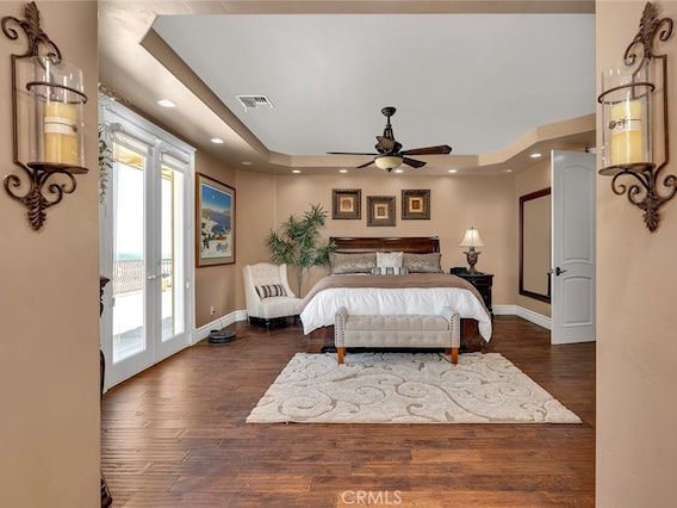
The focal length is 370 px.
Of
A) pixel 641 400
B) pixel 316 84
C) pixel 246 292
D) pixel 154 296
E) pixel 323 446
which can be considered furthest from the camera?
pixel 246 292

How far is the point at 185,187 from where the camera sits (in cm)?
487

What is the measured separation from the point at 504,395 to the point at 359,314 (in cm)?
176

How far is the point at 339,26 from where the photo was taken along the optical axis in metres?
2.49

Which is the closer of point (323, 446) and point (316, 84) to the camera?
point (323, 446)

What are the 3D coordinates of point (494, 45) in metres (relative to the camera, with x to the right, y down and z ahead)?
(1.16, -1.54, 2.66)

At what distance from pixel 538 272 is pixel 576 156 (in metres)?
2.04

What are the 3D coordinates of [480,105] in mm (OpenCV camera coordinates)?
(1531, -1590, 3851)

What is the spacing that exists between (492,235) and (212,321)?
5130 millimetres

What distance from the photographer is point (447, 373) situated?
355cm

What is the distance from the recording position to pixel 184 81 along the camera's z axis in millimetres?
3114

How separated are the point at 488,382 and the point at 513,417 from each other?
2.24 feet

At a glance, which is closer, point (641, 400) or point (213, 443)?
point (641, 400)

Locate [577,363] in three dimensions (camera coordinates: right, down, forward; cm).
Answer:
(260, 119, 386)

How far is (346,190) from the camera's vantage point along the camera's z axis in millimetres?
6887

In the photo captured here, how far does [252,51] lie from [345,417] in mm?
2862

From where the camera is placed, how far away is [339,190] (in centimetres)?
689

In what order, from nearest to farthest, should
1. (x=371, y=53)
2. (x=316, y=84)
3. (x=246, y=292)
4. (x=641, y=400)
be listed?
(x=641, y=400), (x=371, y=53), (x=316, y=84), (x=246, y=292)

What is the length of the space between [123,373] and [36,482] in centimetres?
256

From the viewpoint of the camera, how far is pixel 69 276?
1406 millimetres

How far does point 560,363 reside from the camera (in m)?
3.88

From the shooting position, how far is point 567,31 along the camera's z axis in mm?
2447

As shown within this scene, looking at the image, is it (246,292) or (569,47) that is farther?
(246,292)
